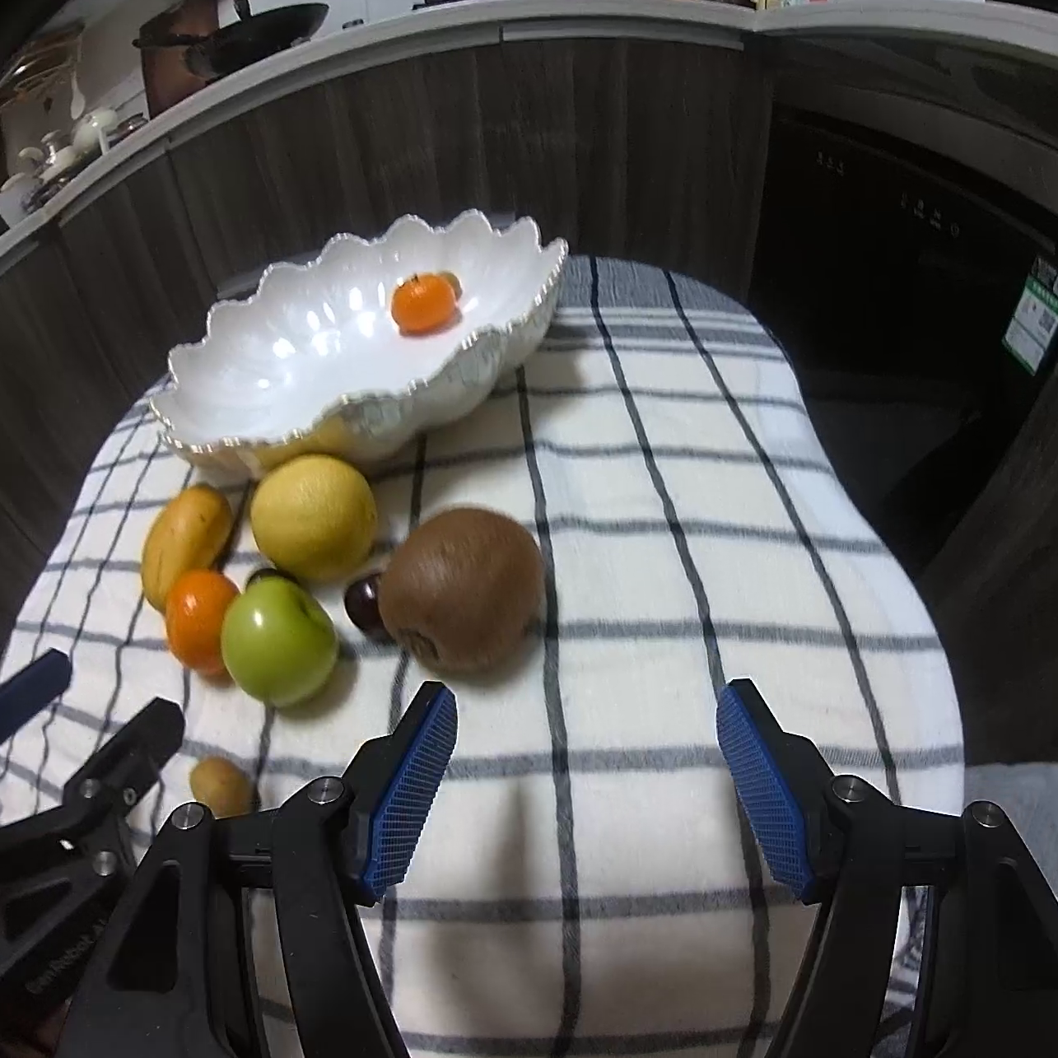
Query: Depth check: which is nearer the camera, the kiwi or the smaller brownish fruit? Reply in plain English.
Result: The kiwi is closer.
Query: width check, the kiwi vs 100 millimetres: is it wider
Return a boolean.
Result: false
